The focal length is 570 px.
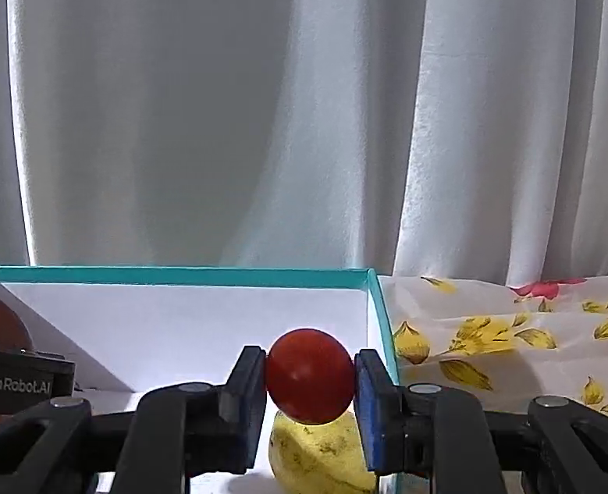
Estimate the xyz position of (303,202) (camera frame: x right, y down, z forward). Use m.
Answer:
(-0.001, -0.040, 0.524)

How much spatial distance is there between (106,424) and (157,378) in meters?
0.344

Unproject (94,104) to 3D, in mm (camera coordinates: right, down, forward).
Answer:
(-171, -115, 445)

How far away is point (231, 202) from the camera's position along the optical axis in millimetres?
519

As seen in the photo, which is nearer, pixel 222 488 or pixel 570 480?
pixel 570 480

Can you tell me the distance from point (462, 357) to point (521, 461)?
15.01 inches

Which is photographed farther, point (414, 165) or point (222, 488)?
point (414, 165)

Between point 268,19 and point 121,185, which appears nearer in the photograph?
point 268,19

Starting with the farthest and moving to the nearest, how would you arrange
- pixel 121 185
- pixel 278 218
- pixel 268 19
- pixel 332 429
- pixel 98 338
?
1. pixel 278 218
2. pixel 121 185
3. pixel 268 19
4. pixel 98 338
5. pixel 332 429

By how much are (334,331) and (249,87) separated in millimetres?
217

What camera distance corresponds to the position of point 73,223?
1.603 feet

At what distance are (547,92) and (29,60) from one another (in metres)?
0.431

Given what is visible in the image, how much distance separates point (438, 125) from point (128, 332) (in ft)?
1.001

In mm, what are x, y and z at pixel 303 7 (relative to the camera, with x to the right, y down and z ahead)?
(-1, -193, 443)

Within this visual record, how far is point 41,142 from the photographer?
1.439 ft

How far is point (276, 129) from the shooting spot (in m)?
0.492

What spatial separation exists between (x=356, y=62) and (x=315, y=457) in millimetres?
309

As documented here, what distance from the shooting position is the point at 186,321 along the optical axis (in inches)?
15.51

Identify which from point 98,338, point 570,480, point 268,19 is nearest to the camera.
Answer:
point 570,480

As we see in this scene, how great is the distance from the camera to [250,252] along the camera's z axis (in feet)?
1.785

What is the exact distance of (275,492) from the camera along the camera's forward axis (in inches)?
13.25

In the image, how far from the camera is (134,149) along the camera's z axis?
47.5 centimetres

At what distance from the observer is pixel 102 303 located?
0.393 metres
